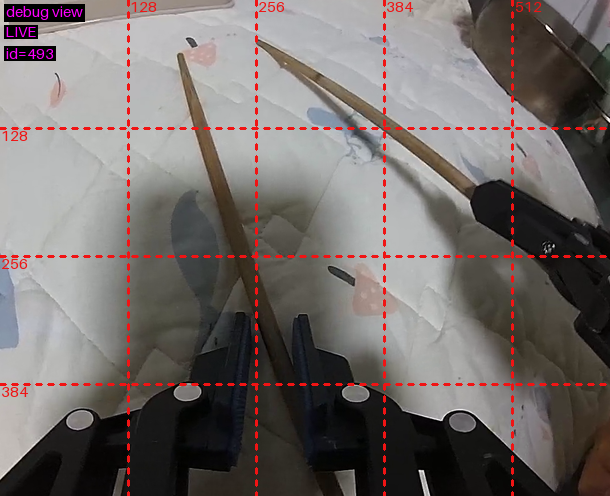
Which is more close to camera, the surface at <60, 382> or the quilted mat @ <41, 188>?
That's the surface at <60, 382>.

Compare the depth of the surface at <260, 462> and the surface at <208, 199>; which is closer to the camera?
The closer one is the surface at <260, 462>.

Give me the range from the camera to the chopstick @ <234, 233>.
About 14.0 centimeters from the camera.

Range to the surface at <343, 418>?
The camera is 7.6 centimeters from the surface at <343, 418>.

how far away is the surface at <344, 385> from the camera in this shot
About 8.6 centimeters.

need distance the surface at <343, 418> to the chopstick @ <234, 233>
Straight line: 8.8 centimeters.

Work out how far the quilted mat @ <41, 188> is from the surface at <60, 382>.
About 8.7 centimeters.

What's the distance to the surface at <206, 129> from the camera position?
Around 16.0 centimeters.

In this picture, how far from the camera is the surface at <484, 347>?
The camera is 15.1 centimeters from the surface at <484, 347>.

